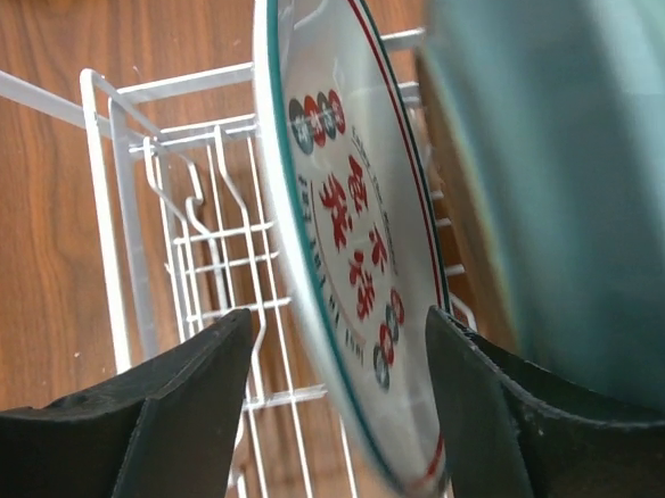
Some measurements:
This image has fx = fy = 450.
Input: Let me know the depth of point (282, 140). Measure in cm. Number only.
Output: 8.6
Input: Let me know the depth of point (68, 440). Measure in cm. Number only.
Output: 5.1
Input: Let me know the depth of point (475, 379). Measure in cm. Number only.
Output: 9.3
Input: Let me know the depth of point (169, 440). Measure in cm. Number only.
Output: 7.9
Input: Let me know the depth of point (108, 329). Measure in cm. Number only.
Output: 31.7
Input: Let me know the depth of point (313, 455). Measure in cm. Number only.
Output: 30.3
